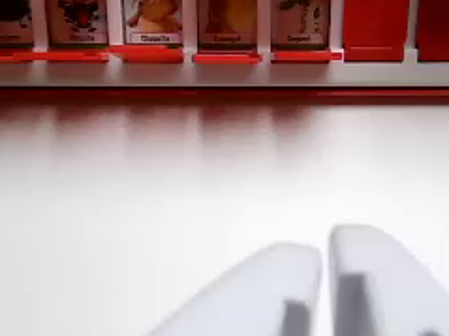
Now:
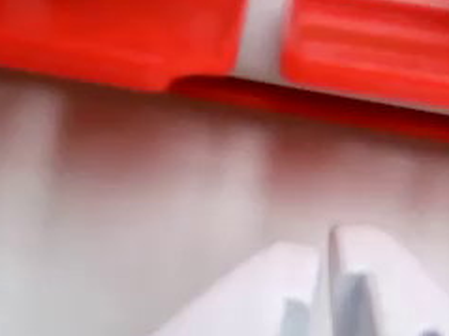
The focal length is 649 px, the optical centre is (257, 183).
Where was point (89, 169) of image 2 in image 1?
[67, 128]
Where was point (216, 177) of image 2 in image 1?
[112, 124]
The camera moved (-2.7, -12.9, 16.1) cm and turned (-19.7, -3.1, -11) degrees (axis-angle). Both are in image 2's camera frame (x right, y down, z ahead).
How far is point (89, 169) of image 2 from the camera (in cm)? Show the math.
Match in image 1: (67, 128)
Lens distortion: small
With the camera's turn undone = (67, 128) rotated by (19.7, 3.1, 11) degrees = (125, -146)
Disparity in y = -146 - 169 = -315 px
Pixels from centre = -146 - 183 = -329 px
Depth = (focal length · move down - pixels from centre · move ahead) / disparity = (649 · (-12.9) - (-329) · 16.1) / (-315) = (-8372.1 - (-5296.9)) / (-315) = -3075.2 / (-315) = 9.8 cm
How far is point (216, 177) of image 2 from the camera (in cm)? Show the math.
Match in image 1: (112, 124)
Lens distortion: small
With the camera's turn undone = (112, 124) rotated by (19.7, 3.1, 11) degrees = (173, -142)
Disparity in y = -142 - 177 = -319 px
Pixels from centre = -142 - 183 = -325 px
Depth = (focal length · move down - pixels from centre · move ahead) / disparity = (649 · (-12.9) - (-325) · 16.1) / (-319) = (-8372.1 - (-5232.5)) / (-319) = -3139.6 / (-319) = 9.8 cm
